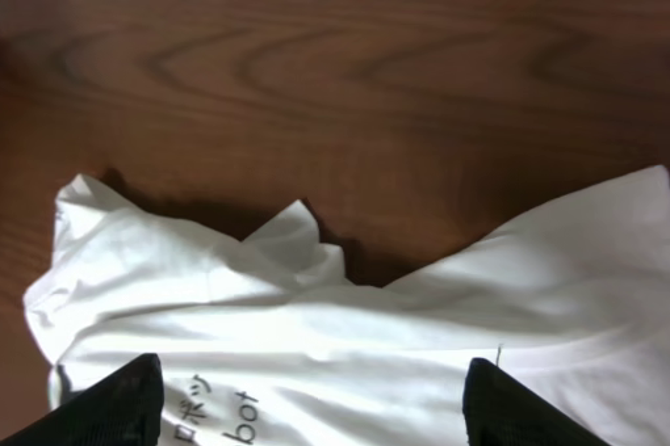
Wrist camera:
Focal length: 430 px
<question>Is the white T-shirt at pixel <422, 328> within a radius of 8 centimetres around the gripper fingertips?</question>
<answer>no</answer>
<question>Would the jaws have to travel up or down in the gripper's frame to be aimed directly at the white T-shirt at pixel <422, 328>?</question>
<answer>down</answer>
